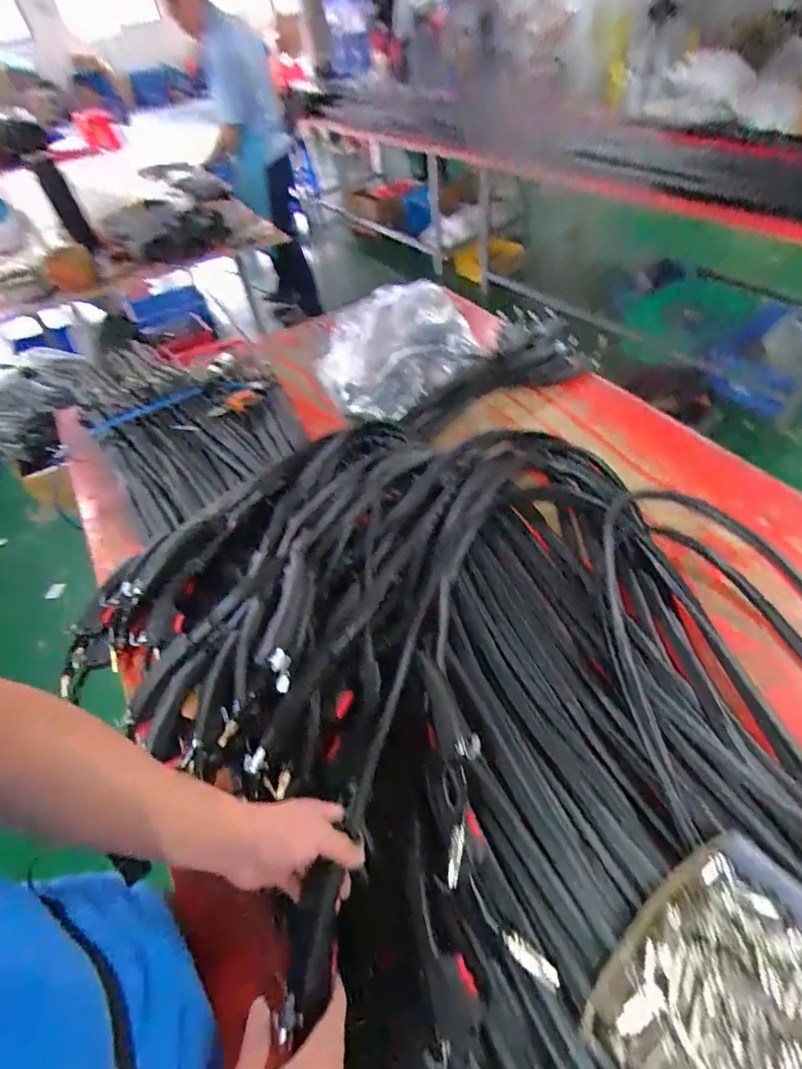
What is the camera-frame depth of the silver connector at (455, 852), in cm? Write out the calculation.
Edge pixels: (460, 824), (452, 889)
True size parallel to the image plane ≈ 7.2 cm
Size in the image = √((460 - 452)² + (889 - 824)²) = 65 px
Focal length ≈ 490 px
Depth = focal length × true size / size in the image = 490 × 7.2 / 65 = 54.3 cm
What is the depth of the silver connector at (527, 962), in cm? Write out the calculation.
Edge pixels: (502, 936), (560, 985)
True size parallel to the image plane ≈ 7.8 cm
Size in the image = √((560 - 502)² + (985 - 936)²) = 76 px
Depth = focal length × true size / size in the image = 490 × 7.8 / 76 = 50.3 cm
